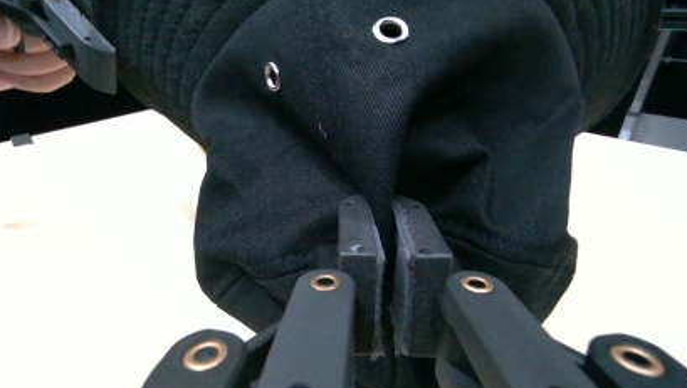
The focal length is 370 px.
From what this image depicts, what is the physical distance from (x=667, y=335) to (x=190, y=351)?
25.3 centimetres

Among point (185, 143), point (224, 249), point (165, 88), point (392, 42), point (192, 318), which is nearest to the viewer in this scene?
point (392, 42)

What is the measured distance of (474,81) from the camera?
0.296ft

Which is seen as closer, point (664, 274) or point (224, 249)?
point (224, 249)

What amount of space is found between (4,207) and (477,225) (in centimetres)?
44.8

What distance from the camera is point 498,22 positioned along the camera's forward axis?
0.279 ft

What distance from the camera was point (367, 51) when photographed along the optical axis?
0.085 meters

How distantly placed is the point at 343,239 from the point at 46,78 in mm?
277

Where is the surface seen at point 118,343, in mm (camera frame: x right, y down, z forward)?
(-130, 86, 208)

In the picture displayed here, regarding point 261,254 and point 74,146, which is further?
point 74,146

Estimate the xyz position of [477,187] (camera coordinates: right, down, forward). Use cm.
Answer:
(3.4, -0.2, 9.1)

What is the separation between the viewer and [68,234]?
0.308 meters

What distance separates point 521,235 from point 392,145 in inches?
1.60

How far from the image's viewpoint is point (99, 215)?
0.331 m

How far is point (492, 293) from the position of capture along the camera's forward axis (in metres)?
0.066

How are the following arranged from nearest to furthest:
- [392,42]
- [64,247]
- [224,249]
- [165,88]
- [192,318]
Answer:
1. [392,42]
2. [224,249]
3. [165,88]
4. [192,318]
5. [64,247]

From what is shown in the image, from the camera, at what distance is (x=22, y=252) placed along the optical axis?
0.287m

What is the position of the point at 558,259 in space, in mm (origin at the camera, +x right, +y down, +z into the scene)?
(57, 17, 96)

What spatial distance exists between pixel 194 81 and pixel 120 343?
157 mm

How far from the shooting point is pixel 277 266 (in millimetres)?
96

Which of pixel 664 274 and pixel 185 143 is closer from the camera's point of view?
pixel 664 274

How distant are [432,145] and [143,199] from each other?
0.343 metres

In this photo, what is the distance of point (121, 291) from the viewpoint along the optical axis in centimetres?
24.6
